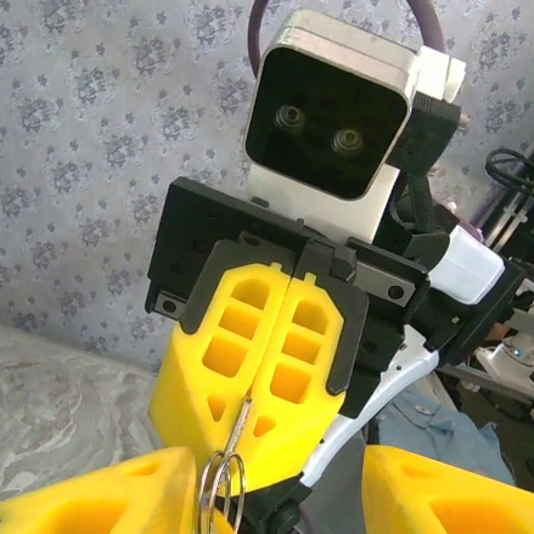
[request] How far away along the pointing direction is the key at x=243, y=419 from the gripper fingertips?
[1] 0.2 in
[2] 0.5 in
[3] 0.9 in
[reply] 3
